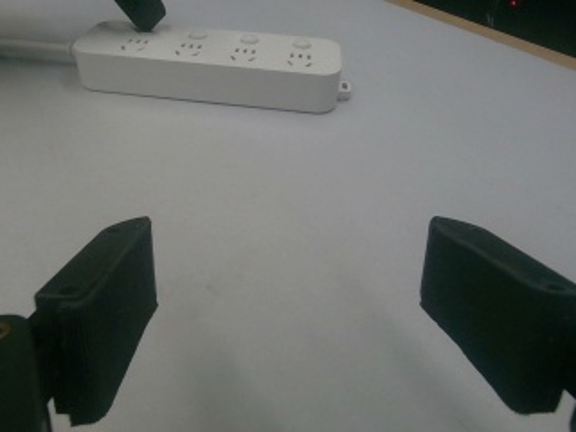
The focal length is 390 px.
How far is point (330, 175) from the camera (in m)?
0.245
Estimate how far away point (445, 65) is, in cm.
37.5
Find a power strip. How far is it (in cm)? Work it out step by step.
Pixel: (213, 58)
Edges: (73, 52), (340, 77)
Size in pixels = √((340 - 73)² + (77 - 52)²) = 268 px
Real size ≈ 19.7 cm
Depth = focal length · real size / size in pixels = 390 · 19.7 / 268 = 28.7 cm
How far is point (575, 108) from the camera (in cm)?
32.4
